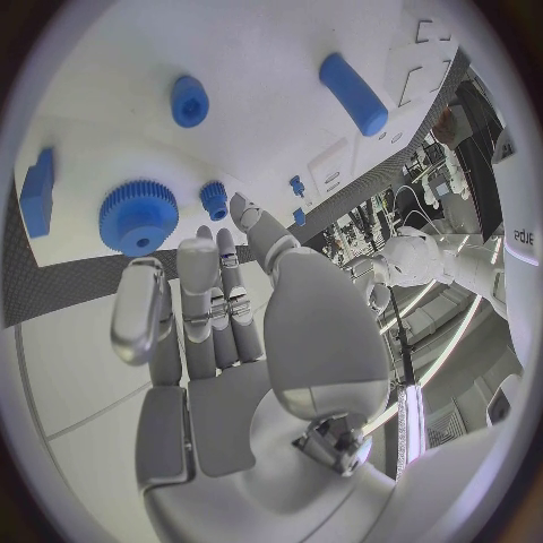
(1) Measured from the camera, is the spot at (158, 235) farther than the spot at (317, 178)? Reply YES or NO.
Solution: NO.
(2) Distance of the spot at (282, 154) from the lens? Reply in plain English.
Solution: Roughly 12.6cm.
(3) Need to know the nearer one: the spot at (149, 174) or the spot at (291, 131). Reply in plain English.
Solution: the spot at (149, 174)
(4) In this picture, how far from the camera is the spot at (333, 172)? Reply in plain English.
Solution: Its depth is about 18.6cm.
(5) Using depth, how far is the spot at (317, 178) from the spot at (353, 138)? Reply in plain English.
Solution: Just about 6.3cm.
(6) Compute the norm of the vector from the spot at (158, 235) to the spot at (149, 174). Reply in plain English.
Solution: Straight line: 3.9cm.
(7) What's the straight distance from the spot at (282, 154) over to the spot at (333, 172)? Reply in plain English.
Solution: Approximately 10.2cm.
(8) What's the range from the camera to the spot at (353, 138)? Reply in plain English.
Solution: It's 13.7cm away.
